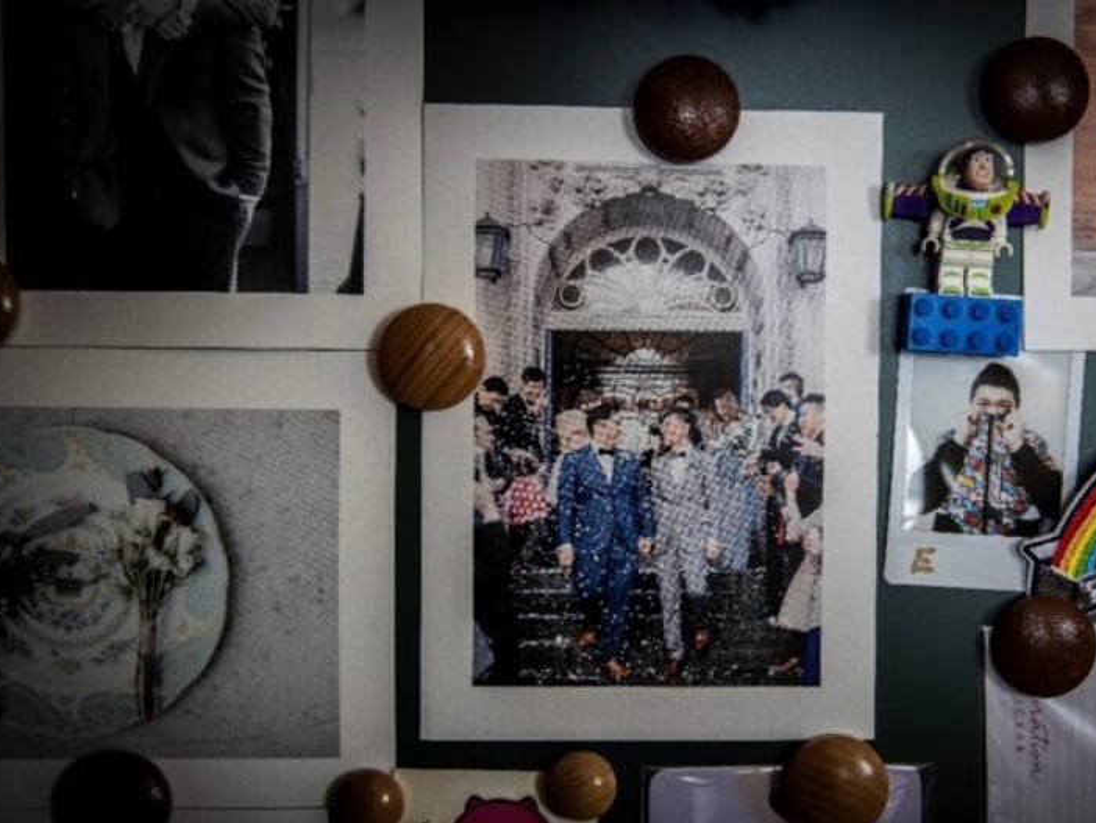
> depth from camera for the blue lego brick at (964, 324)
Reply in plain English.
It's 38.0 cm away.
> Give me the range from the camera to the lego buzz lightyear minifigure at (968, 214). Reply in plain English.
Maybe 37.9 cm.
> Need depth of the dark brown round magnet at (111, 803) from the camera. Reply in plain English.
I'd estimate 37.8 cm.
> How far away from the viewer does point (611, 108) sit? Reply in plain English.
38.2 cm, roughly.
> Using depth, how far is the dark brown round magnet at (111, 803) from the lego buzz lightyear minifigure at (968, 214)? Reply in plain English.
approx 28.2 cm
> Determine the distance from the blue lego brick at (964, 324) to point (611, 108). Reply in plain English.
Just about 11.3 cm.
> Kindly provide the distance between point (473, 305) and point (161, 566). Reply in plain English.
I get 11.2 cm.
